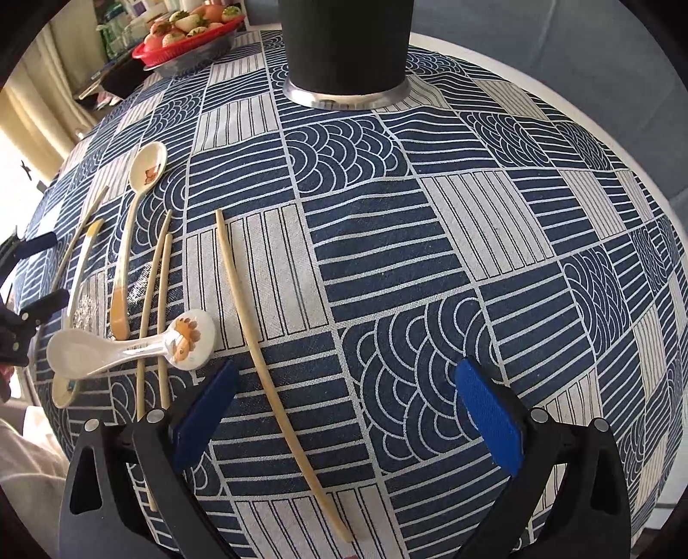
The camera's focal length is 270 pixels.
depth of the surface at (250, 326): 0.12 metres
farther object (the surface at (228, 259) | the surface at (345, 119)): the surface at (345, 119)
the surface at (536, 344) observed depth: 0.11 metres
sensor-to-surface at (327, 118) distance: 0.17 metres
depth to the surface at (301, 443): 0.10 metres
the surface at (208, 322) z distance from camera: 0.11 metres
